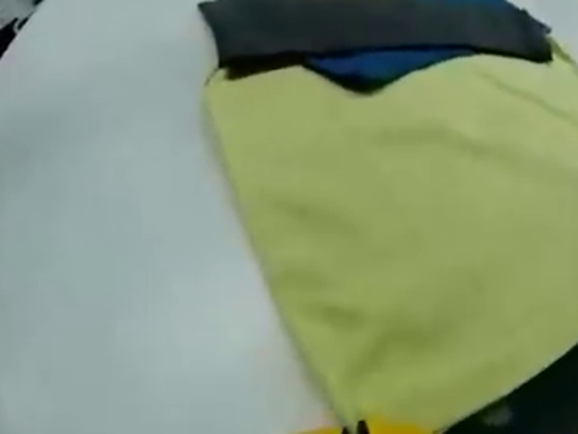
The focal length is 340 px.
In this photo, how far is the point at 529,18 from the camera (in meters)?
0.255

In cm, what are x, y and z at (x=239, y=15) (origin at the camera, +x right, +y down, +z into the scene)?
(-5.2, -18.3, 26.4)

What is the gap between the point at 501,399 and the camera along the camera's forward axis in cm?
10.1

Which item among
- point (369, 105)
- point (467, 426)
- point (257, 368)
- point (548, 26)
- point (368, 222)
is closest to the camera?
point (467, 426)

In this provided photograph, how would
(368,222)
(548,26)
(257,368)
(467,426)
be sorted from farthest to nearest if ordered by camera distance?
(548,26) → (368,222) → (257,368) → (467,426)

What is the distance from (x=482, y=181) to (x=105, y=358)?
217 mm

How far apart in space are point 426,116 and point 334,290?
12.4 centimetres

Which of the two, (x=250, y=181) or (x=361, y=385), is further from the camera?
(x=250, y=181)

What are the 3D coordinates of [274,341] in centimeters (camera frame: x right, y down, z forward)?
(-0.7, 5.1, 13.3)

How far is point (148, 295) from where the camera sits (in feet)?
0.488

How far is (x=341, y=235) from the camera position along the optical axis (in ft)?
0.499

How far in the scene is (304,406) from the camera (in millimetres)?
119

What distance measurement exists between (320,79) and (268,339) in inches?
6.42

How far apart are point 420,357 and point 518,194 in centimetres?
11.3

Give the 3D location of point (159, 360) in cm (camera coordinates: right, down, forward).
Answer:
(-6.1, 6.1, 13.3)

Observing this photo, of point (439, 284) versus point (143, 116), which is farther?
point (143, 116)

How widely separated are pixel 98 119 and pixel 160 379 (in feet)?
0.633

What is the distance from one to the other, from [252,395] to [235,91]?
0.179 meters

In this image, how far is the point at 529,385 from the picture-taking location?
106mm

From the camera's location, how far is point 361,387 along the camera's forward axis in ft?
0.389

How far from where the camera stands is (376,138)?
7.12 inches

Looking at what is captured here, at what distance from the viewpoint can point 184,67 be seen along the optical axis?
23.6 cm

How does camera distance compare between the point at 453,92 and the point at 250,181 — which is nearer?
the point at 250,181
